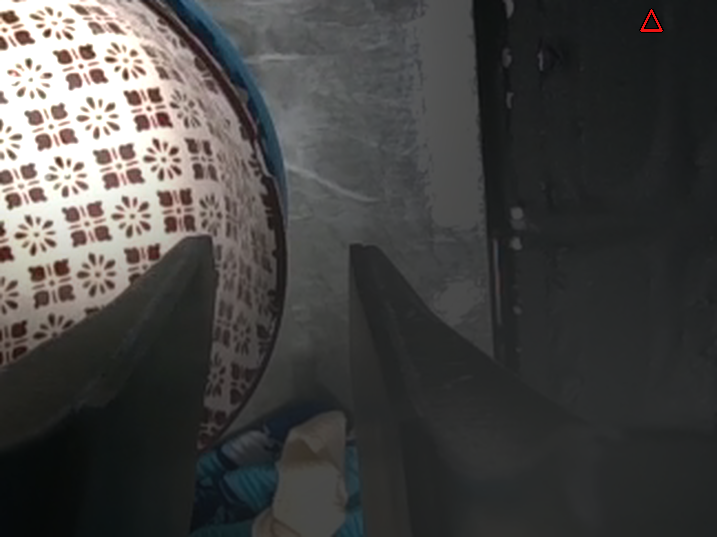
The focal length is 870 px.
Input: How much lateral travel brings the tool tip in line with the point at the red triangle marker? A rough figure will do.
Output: 0.09 m right
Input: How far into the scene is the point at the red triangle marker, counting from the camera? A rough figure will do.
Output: about 0.22 m
